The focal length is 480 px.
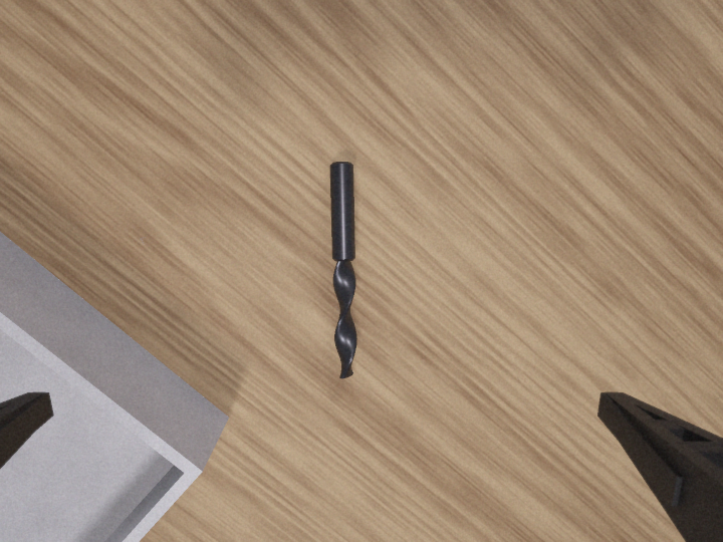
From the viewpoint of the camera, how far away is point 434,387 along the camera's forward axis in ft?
0.752

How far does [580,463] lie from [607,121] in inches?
6.60

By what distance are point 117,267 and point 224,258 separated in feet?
0.154

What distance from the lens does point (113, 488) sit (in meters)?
0.218

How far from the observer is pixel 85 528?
0.219 meters

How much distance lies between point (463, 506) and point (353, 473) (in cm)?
5.8

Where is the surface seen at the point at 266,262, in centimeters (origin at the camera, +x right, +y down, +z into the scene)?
(-4.3, -0.4, 21.7)

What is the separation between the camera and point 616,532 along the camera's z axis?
244 mm

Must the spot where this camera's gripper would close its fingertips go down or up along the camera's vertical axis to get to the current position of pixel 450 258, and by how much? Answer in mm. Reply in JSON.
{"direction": "up", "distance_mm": 33}

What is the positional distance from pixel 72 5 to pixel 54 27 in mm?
12

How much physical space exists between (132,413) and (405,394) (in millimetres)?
119

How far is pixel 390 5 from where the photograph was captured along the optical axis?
0.211 metres

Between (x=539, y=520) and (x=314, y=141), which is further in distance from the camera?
(x=539, y=520)

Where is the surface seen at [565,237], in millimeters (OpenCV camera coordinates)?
(98, -16, 227)

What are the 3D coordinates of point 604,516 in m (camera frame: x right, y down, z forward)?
(0.124, 0.125, 0.243)

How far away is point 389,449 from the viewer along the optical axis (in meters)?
0.230

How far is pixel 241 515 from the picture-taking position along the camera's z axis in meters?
0.228

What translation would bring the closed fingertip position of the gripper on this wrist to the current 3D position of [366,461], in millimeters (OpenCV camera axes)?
(10, 65, 135)

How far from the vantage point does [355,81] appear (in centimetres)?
21.3

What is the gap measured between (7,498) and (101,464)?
0.145 ft

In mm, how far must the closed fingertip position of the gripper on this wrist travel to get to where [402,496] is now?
164

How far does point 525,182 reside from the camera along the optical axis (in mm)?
223

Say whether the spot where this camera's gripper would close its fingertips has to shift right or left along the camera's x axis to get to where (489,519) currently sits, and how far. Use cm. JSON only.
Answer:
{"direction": "right", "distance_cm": 7.2}

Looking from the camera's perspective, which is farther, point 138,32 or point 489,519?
point 489,519
